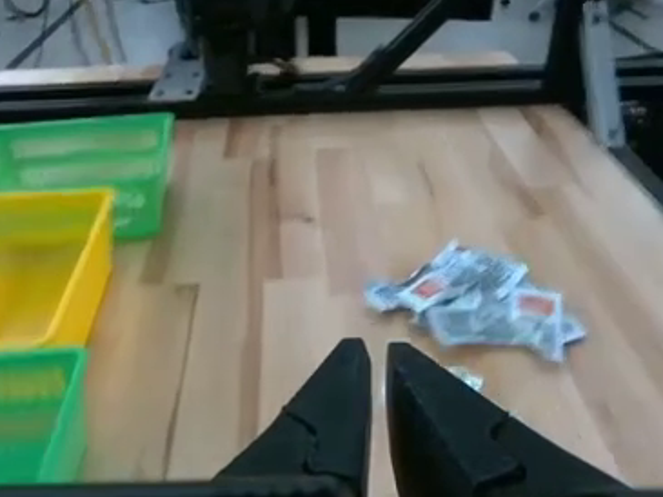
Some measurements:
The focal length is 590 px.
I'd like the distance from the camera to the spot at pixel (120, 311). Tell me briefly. Close to 384 millimetres.
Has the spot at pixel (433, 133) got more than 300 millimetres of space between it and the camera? Yes
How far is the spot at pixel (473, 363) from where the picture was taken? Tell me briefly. Roughly 341 millimetres.
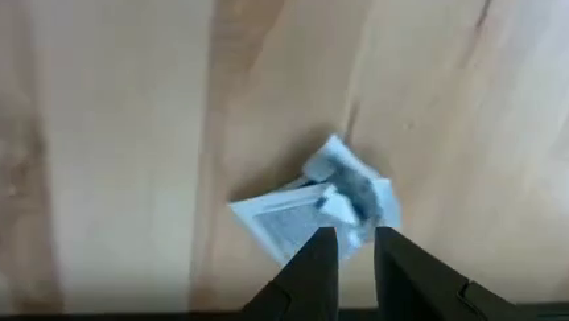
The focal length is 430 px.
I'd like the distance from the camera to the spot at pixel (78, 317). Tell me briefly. Close to 165 millimetres.
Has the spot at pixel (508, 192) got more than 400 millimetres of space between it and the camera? No
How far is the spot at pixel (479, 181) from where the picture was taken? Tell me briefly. Roughly 161 millimetres.
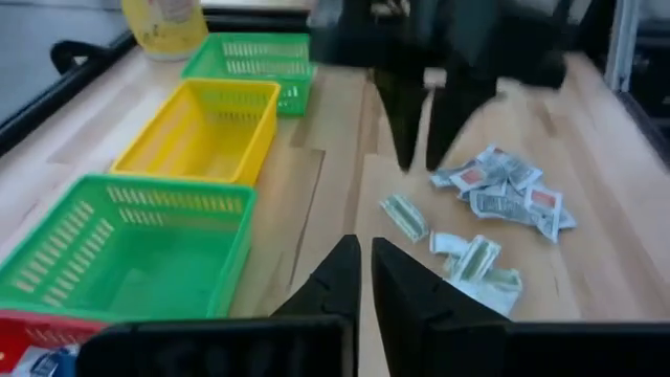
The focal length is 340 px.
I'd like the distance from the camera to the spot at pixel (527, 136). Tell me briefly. Close to 390 millimetres.
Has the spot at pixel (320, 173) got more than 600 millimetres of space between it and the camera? No
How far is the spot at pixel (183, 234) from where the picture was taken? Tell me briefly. Roughly 300 millimetres.
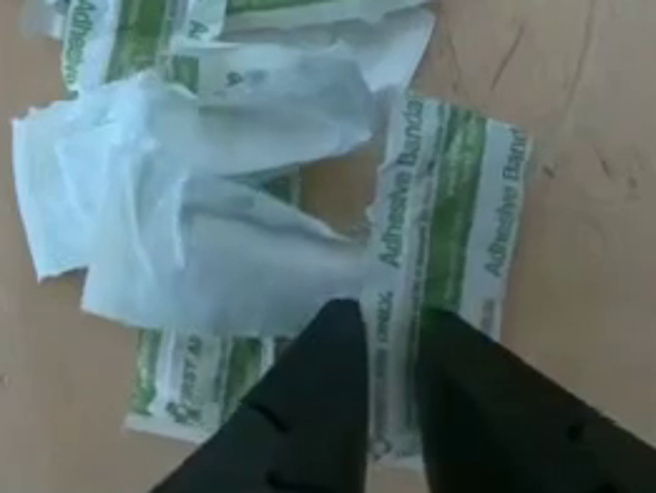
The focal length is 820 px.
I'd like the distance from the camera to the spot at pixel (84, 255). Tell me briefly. Close to 115 millimetres.
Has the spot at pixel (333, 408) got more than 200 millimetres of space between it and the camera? No
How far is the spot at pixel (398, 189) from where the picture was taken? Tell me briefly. Roughly 115 millimetres.
